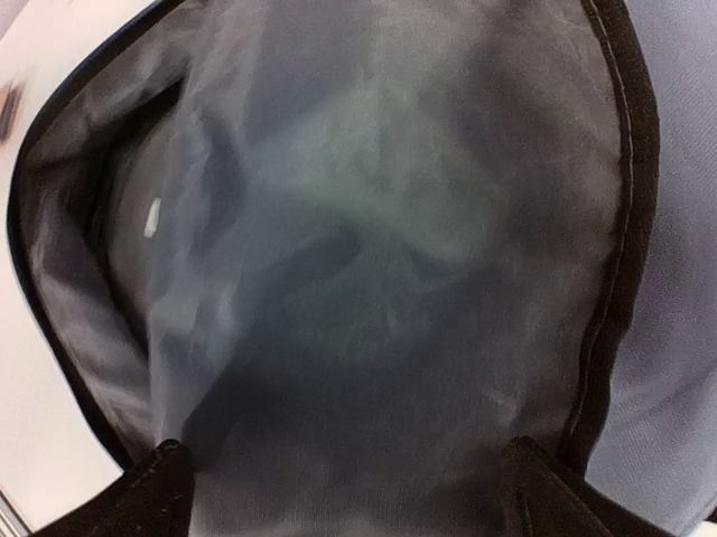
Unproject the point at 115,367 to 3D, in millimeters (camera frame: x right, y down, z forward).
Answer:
(-135, 57, 190)

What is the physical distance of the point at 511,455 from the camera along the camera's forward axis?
9.1 centimetres

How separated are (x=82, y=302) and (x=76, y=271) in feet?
0.073

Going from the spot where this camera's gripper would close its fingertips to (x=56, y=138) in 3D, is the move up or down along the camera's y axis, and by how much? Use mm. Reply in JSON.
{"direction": "up", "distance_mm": 138}

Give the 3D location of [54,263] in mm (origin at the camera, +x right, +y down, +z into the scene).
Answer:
(-183, -4, 191)

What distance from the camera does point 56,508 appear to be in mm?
241

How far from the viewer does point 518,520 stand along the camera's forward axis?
0.269 feet

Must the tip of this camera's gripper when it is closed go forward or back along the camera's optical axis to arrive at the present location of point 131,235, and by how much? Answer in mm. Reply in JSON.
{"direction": "forward", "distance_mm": 127}

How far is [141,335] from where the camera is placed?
0.208 metres

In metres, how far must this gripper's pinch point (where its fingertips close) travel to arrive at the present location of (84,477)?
0.294

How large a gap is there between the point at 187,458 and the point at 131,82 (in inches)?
8.78

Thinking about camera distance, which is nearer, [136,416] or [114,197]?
[136,416]

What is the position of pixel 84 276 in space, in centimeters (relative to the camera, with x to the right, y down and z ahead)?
(-16.6, 0.5, 20.3)

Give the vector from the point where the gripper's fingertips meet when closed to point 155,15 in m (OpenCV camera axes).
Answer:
(-0.124, -0.210, 0.089)

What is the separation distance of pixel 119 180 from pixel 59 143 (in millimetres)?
52

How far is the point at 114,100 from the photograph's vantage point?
20.1cm

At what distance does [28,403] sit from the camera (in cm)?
25.4

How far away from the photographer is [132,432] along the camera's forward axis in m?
0.181

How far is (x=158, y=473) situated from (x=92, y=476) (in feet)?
0.863

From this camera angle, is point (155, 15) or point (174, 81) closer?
point (155, 15)

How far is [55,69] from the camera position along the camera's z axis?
290 millimetres

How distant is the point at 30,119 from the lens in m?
0.286

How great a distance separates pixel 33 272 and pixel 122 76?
135 mm

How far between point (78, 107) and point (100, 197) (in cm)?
6.5

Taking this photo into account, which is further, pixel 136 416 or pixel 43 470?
pixel 43 470
